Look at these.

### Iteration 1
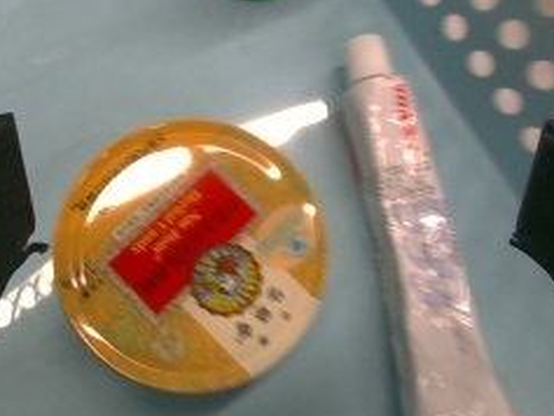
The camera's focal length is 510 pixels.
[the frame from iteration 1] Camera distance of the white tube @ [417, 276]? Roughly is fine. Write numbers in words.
six inches

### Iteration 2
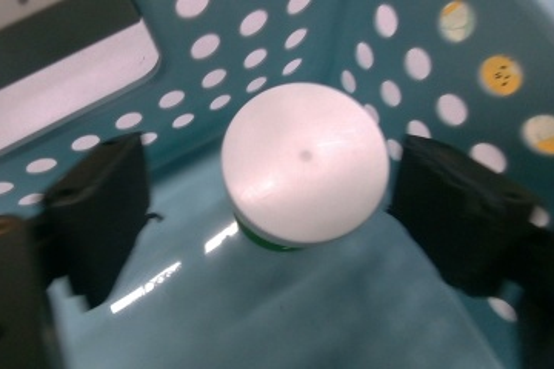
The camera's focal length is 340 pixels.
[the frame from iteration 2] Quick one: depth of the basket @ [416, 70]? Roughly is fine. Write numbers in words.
four inches
